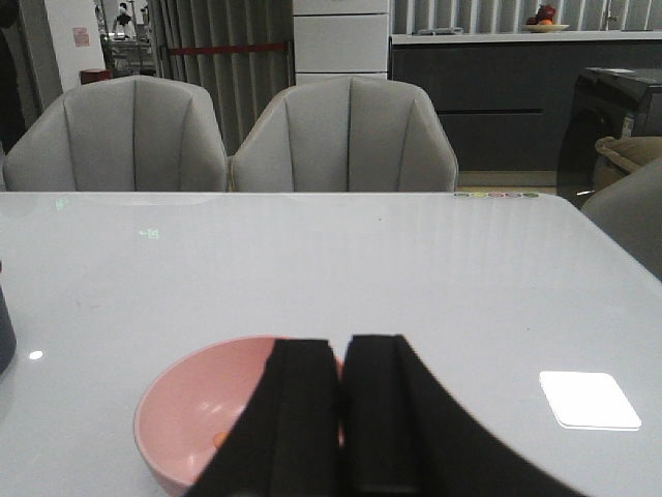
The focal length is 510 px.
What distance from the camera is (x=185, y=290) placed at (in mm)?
569

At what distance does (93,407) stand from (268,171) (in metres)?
0.770

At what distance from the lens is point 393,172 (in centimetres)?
111.8

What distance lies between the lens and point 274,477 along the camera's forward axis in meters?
0.069

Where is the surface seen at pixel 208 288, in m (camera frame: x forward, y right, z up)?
(0.573, -0.135, -0.058)

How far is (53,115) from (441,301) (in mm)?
1007

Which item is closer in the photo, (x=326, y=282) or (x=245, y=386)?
(x=245, y=386)

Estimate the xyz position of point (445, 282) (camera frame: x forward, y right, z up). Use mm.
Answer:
(576, 132, -51)

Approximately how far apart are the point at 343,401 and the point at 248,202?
78.2cm

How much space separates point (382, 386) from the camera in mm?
91

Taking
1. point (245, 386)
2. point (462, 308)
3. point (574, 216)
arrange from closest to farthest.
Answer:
1. point (245, 386)
2. point (462, 308)
3. point (574, 216)

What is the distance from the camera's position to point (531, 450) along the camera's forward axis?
349 millimetres

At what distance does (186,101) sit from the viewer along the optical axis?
1.155 metres

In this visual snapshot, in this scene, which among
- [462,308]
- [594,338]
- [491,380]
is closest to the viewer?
[491,380]

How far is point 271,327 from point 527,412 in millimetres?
237

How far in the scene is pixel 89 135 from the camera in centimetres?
116.8

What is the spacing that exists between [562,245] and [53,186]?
103.6 cm

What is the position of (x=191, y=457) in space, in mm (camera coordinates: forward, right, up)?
(331, -88, -142)

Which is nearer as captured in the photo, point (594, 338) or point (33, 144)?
point (594, 338)

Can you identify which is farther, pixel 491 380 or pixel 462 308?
pixel 462 308

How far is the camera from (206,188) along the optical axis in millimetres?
1102

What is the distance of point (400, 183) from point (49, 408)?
2.763 feet

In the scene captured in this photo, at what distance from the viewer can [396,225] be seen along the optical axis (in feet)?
2.428
